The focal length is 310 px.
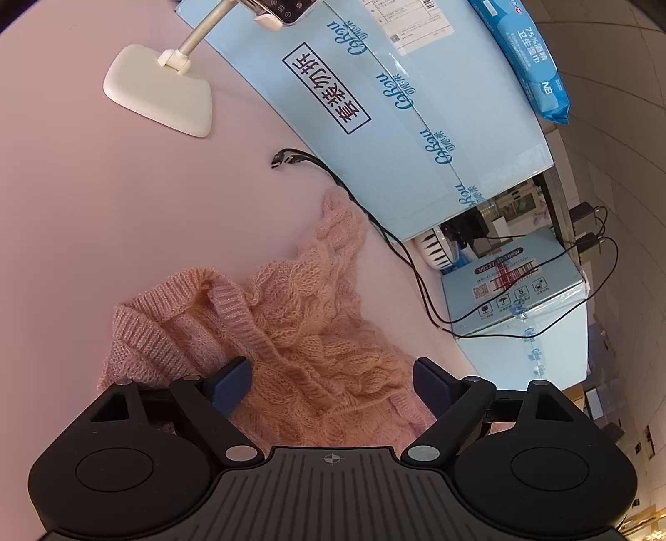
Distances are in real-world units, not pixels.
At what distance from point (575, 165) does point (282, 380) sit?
472.1cm

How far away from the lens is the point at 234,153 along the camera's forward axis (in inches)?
8.90

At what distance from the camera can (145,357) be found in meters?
0.095

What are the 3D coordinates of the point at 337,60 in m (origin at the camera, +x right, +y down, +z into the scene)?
(0.005, -0.256, 0.282)

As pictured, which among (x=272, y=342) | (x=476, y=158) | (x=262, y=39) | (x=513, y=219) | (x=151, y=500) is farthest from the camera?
(x=513, y=219)

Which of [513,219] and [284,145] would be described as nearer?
[284,145]

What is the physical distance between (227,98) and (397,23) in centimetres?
20.3

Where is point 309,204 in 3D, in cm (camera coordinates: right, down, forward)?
(-2.3, -8.1, 29.6)

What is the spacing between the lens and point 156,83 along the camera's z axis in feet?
0.543

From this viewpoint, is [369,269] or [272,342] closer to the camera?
[272,342]

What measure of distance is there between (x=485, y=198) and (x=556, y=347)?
0.404 metres

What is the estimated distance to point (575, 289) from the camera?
0.422m

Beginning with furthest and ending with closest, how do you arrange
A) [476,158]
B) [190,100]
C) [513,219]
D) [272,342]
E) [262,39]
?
[513,219], [476,158], [262,39], [190,100], [272,342]

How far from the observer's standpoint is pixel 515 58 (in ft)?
0.733

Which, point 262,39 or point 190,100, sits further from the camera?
point 262,39

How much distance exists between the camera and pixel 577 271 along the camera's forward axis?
424 mm

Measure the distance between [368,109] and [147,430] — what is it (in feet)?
1.198

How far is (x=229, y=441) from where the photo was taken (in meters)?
0.065

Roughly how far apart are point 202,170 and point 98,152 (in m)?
0.078

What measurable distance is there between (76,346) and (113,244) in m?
0.052

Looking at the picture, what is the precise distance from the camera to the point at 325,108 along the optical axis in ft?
1.062

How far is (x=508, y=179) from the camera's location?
34.3 centimetres

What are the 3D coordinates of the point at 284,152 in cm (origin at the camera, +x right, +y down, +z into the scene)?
(-5.0, -13.8, 29.3)
